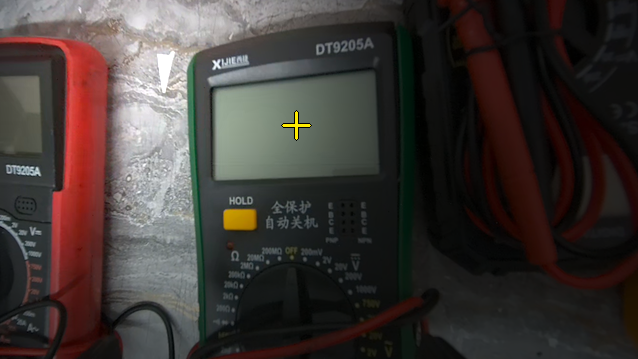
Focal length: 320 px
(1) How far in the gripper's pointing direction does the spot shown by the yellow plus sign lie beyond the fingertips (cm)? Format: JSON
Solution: {"value_cm": 5.3}
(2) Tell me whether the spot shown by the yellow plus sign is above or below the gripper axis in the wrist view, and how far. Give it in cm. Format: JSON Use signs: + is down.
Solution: {"down_cm": -4.9}
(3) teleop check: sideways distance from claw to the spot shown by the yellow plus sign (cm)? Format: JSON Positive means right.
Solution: {"right_cm": 0.8}
